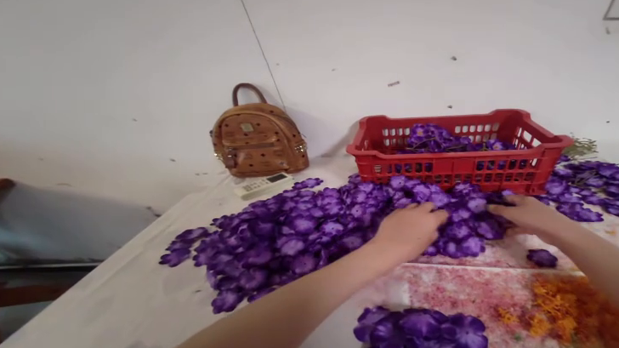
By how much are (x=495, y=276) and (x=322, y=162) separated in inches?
20.76

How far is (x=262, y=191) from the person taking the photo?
61.8 centimetres

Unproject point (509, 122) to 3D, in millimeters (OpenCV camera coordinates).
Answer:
(454, -164, 525)

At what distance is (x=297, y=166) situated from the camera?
0.688 meters

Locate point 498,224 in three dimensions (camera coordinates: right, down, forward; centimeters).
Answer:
(28.2, 10.2, 34.1)

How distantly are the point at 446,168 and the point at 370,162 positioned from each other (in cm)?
13.6

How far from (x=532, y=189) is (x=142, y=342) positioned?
0.641 meters

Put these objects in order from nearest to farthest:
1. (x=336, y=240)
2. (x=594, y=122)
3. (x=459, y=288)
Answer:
(x=459, y=288) → (x=336, y=240) → (x=594, y=122)

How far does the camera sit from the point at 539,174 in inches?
15.00

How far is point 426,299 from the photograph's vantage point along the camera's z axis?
0.956 feet

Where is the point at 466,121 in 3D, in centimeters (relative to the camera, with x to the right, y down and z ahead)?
(37.5, -17.4, 58.0)

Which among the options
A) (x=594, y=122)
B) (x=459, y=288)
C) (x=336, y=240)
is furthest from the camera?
(x=594, y=122)

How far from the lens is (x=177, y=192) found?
1.031 meters

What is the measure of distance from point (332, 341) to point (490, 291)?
0.659ft

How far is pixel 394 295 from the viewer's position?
1.024 ft

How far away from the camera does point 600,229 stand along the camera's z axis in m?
0.300

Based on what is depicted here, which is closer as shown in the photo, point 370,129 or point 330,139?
point 370,129

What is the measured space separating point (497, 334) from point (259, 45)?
763 mm

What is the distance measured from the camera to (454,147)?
484 millimetres

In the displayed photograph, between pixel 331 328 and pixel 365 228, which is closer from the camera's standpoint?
pixel 331 328

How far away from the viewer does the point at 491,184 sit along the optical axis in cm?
42.3

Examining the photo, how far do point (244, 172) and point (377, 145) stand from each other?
33.3 cm
